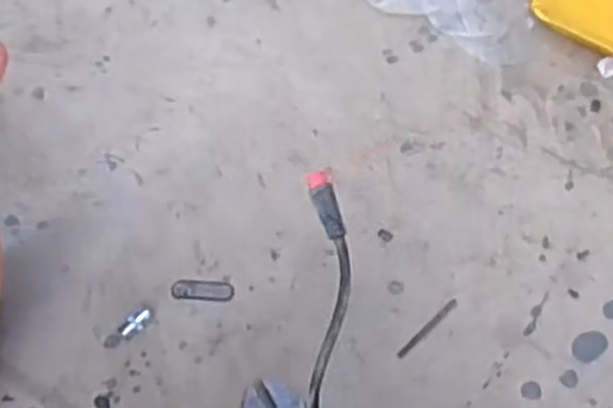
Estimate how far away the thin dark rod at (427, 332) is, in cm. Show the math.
Opposite edges: (456, 300), (398, 358)
Actual span ≈ 9.4 cm
Span in the image = √((456 - 398)² + (358 - 300)²) = 82 px
Focal length ≈ 800 px
Distance = focal length × actual span / span in the image = 800 × 9.4 / 82 = 91.7 cm
